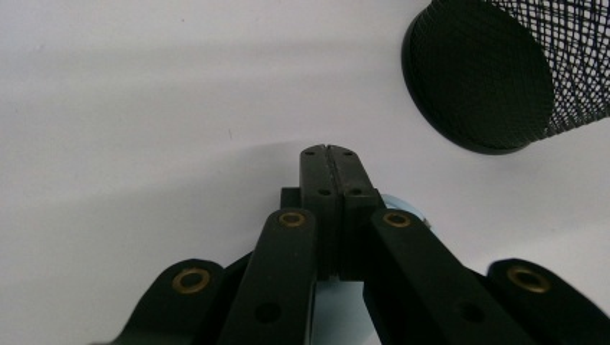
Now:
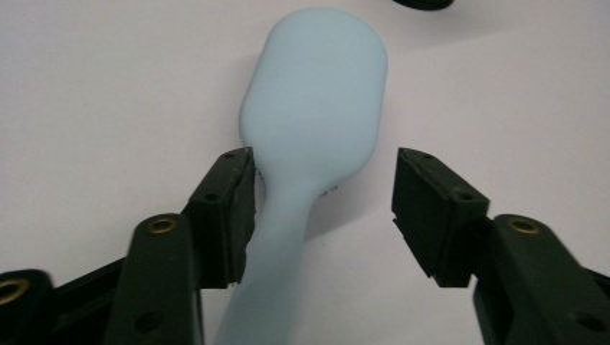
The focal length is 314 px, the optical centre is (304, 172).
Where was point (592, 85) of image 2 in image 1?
out of view
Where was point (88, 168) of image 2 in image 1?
out of view
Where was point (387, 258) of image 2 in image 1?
out of view
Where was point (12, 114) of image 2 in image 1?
out of view
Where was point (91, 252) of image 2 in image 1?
out of view
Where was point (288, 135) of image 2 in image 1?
out of view
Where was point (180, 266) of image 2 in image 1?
on the gripper
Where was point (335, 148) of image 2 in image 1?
out of view
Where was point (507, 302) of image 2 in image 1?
on the gripper
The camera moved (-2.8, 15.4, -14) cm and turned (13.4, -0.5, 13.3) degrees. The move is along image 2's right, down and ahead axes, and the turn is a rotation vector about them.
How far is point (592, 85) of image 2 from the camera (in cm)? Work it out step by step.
Same point in image 1: out of view, so can't triangulate
Estimated depth ~ 26.5 cm
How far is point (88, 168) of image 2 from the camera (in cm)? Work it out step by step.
Same point in image 1: out of view, so can't triangulate
Estimated depth ~ 16.2 cm
